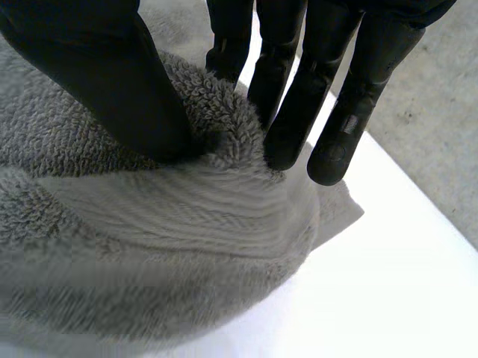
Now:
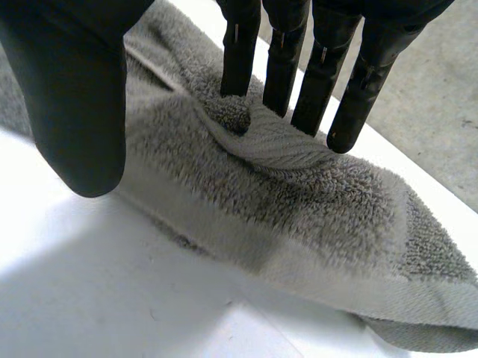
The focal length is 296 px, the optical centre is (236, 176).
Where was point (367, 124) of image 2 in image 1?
[403, 170]
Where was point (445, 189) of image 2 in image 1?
[476, 253]
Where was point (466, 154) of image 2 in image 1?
out of view
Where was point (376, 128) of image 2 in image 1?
[411, 177]
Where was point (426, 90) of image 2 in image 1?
[472, 148]
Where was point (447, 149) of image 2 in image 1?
out of view
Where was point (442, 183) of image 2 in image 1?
[474, 245]
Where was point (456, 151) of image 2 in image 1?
out of view
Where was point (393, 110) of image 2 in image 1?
[433, 162]
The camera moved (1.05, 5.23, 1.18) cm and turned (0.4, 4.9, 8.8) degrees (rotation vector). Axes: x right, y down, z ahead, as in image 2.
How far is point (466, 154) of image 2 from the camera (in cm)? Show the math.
In image 1: out of view, so can't triangulate
Depth by eye ≈ 52.9 cm
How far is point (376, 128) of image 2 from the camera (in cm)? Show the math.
In image 1: (411, 177)
Lens distortion: small
Corrected for the turn = (411, 177) rotated by (-0.4, -4.9, -8.8) degrees = (377, 155)
Disparity in y = 155 - 128 = 27 px
Pixels from centre = 155 - 176 = -21 px
Depth = (focal length * move down - pixels from centre * move ahead) / disparity = (296 * 5.23 - (-21) * 1.18) / 27 = (1548.08 - (-24.78)) / 27 = 1572.86 / 27 = 58.3 cm
